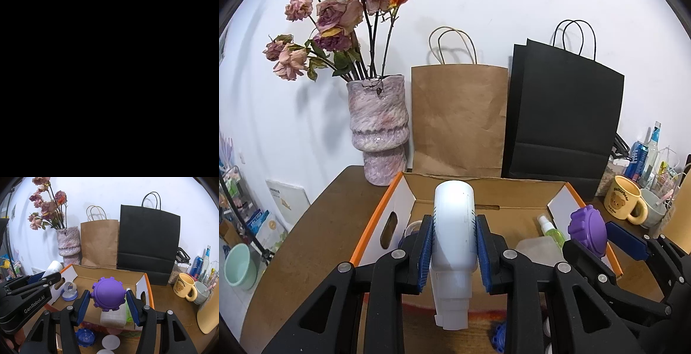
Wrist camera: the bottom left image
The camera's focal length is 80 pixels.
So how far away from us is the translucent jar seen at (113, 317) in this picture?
17.2 centimeters
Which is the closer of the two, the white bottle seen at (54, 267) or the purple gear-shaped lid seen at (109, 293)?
the purple gear-shaped lid
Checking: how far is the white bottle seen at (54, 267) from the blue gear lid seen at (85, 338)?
17.6 centimeters
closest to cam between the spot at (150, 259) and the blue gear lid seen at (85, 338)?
the blue gear lid seen at (85, 338)
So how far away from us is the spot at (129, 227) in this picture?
27.6 centimeters
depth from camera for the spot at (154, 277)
32.7 centimeters
